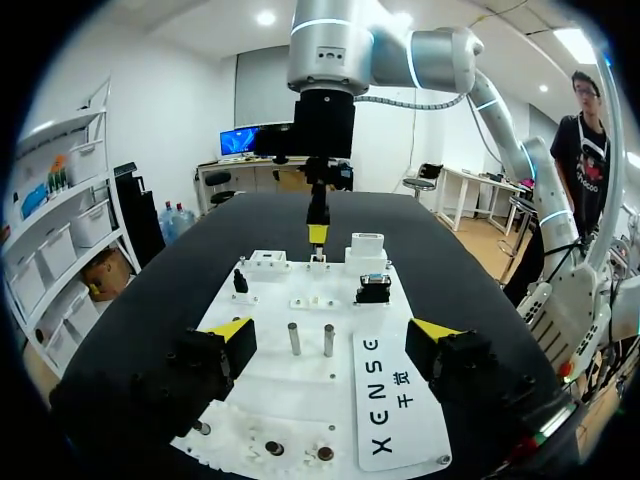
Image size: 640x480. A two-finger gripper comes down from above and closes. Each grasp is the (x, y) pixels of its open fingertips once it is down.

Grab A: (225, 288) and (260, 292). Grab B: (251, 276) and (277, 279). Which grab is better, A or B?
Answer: A

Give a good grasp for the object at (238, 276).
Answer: [[230, 287], [255, 293]]

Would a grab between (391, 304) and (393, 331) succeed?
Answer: No

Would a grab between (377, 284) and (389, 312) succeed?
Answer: Yes

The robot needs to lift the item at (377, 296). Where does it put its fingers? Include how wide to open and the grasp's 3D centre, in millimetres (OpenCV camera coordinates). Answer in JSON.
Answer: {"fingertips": [[348, 296], [395, 296]], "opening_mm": 57, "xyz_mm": [50, 62, 242]}

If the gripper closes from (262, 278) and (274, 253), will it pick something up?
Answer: Yes

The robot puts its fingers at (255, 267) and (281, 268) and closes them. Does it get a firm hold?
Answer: No

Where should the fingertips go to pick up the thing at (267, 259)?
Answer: [[244, 266], [295, 264]]

